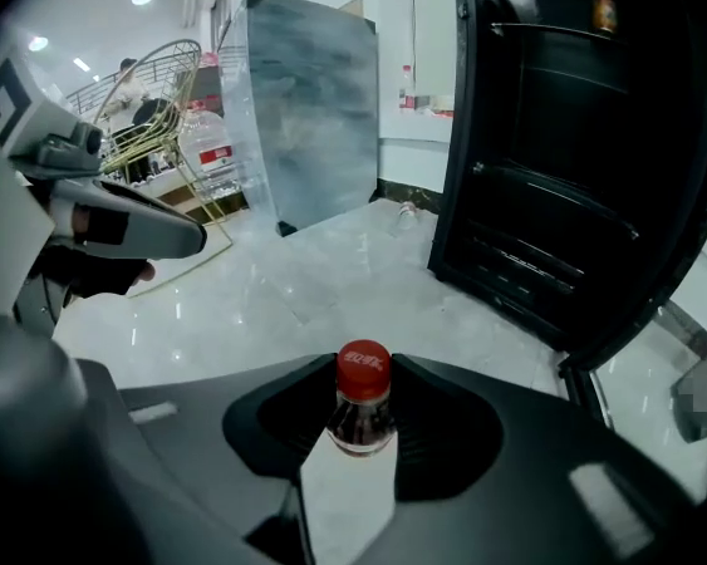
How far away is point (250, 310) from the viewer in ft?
1.344

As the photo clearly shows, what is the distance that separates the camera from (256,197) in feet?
2.281

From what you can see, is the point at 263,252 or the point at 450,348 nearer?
the point at 450,348

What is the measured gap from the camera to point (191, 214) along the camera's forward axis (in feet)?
2.602

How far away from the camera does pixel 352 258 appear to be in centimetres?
53.2

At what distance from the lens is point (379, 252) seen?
0.539 m

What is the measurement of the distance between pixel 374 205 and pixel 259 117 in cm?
58.1

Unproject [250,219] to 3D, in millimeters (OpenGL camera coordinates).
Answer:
(-498, 293, -827)

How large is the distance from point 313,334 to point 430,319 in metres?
0.228

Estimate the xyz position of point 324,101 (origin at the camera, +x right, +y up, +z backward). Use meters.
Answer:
(-0.107, 0.589, -0.463)

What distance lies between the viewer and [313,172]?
0.595 metres

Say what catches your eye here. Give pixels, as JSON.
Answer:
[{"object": "black fridge", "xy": [558, 136]}, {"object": "small clear-plastic soda bottle", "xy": [362, 425]}]

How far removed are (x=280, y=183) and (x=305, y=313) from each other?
0.427 m

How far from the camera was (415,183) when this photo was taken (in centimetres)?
70.9

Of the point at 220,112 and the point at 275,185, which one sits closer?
the point at 275,185

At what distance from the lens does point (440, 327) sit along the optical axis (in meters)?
0.345

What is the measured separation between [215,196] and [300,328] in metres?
0.957

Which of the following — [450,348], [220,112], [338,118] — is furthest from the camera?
[220,112]
